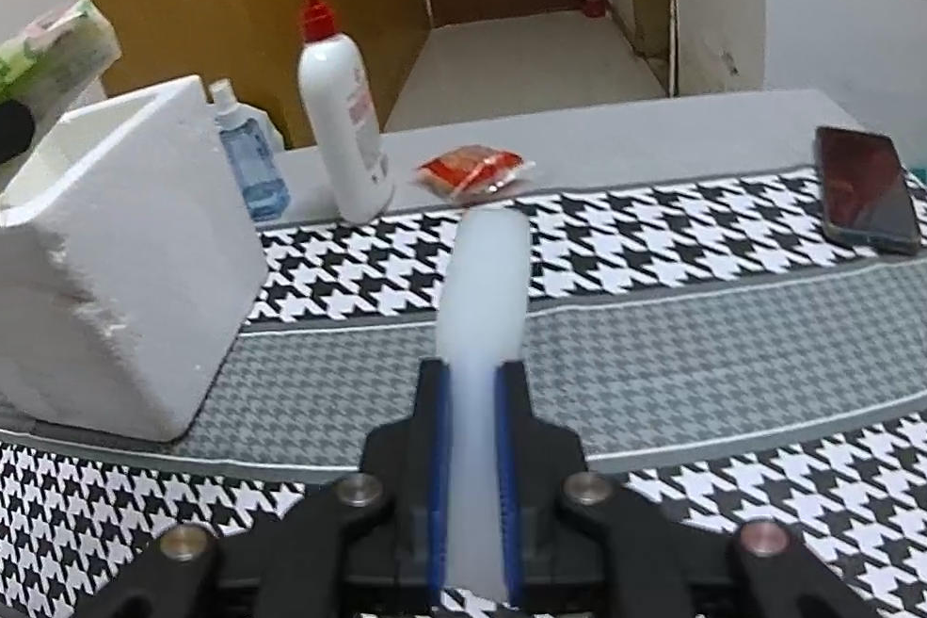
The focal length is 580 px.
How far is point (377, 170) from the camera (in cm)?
45.7
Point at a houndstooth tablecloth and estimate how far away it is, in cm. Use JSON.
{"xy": [753, 342], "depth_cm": 28.9}
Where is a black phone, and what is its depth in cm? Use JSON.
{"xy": [866, 187], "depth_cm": 36.2}
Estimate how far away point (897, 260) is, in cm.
31.1
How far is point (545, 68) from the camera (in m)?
2.872
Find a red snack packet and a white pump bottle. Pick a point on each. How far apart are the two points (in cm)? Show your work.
Red snack packet: at (475, 172), depth ≈ 44.6 cm
White pump bottle: at (343, 144), depth ≈ 42.2 cm
Offset across the image ≈ 10.1 cm
Depth offset = 44.6 - 42.2 = 2.4 cm
Distance = √(offset across the image² + depth offset²) = √(10.1² + 2.4²) = 10.4 cm
